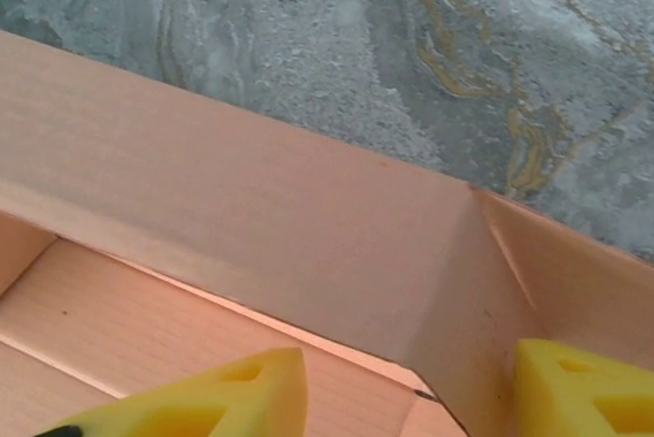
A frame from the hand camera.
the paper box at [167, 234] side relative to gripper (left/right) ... left
